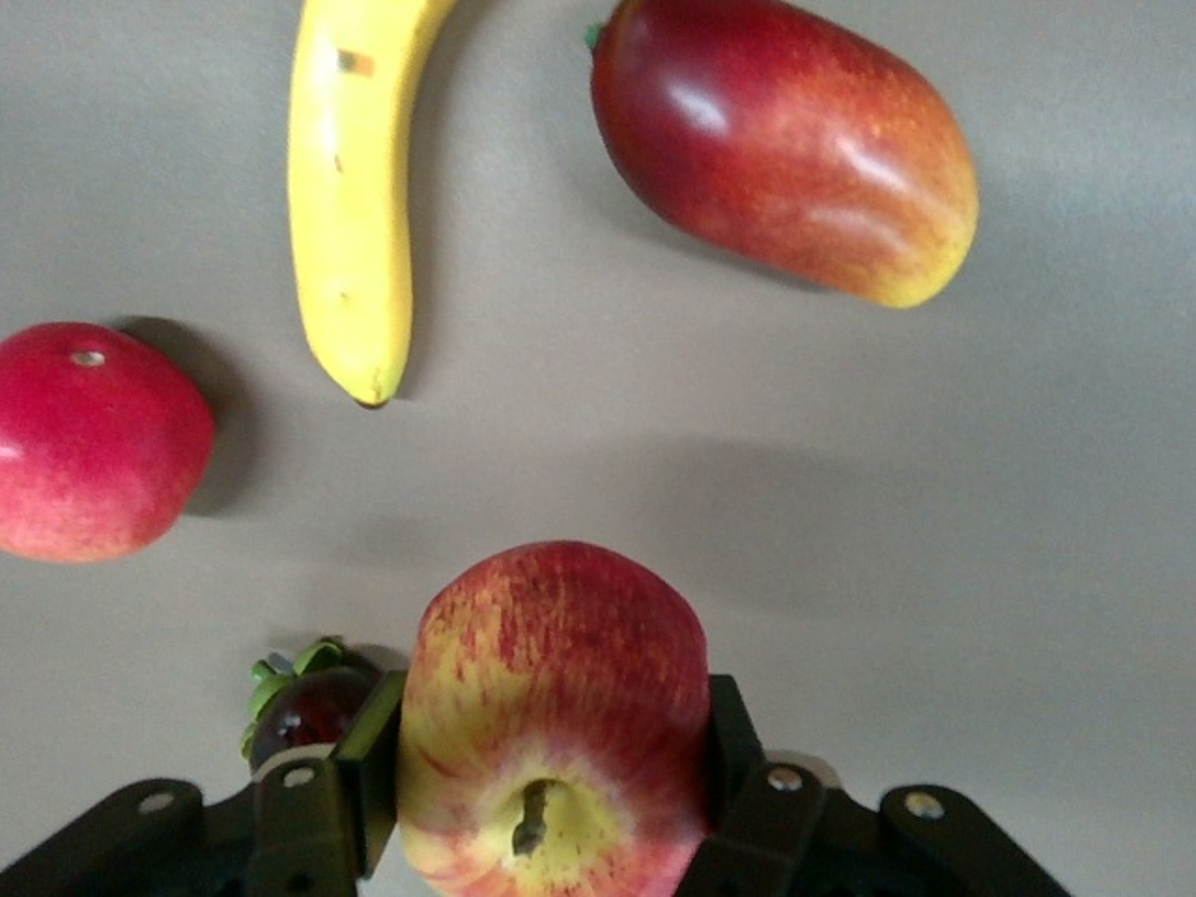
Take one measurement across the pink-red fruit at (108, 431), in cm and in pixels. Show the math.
Physical size ≈ 7.6 cm
Edge pixels: (108, 327), (108, 557)
Size in the image = 557 - 327 = 230 px
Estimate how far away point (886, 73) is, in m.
0.185
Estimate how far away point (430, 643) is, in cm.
14.1
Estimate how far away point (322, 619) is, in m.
0.310
